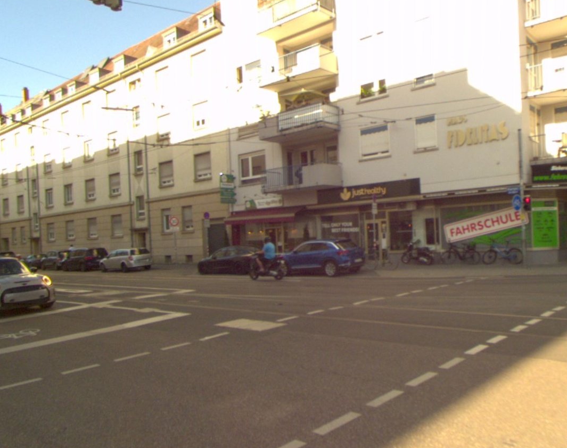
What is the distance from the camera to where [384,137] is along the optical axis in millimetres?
22197

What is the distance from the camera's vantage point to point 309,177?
77.1ft

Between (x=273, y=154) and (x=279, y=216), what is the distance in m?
3.78

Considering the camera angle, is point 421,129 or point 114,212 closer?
point 421,129

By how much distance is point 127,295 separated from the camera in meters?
16.4

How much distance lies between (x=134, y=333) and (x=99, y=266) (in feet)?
89.3

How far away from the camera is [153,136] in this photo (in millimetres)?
36065

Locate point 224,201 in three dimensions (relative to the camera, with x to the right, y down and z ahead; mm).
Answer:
(-3237, -1255, 29004)

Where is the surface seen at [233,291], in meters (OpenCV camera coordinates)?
(-1.48, 2.16, 15.56)

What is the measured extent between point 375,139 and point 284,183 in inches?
247

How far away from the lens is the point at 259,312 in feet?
35.3

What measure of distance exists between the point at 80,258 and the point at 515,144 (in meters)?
29.2

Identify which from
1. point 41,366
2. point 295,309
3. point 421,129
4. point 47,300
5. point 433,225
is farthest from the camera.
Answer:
point 433,225

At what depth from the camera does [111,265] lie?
32.6 metres

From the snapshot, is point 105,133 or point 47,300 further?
point 105,133

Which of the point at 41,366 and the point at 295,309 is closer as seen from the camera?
the point at 41,366

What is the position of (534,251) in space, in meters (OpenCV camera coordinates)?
(10.40, 1.12, 18.79)

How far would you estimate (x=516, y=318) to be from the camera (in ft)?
26.0

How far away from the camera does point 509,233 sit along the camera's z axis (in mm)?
19433

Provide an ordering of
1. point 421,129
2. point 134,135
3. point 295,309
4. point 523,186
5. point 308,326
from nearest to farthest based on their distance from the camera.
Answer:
point 308,326
point 295,309
point 523,186
point 421,129
point 134,135

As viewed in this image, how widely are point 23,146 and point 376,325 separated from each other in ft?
175

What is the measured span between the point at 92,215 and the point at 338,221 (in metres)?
24.4

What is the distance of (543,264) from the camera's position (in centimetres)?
1833
